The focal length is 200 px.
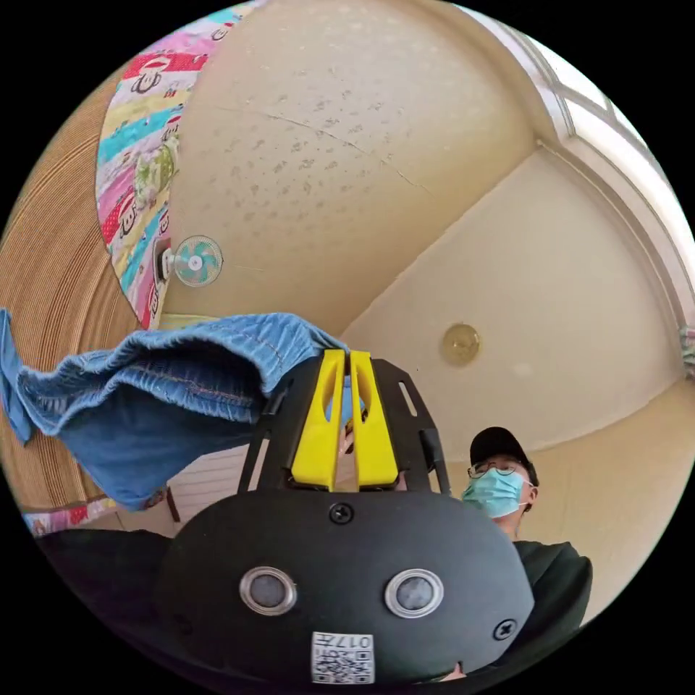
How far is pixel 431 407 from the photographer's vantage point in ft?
7.112
